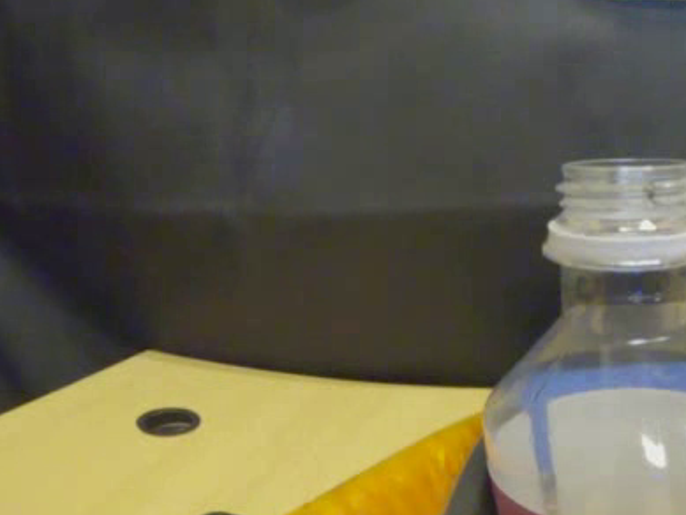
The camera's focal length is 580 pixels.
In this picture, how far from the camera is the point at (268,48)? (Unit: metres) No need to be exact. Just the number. 0.38
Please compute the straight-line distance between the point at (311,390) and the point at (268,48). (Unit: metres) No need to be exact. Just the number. 0.29
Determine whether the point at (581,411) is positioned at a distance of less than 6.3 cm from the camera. no
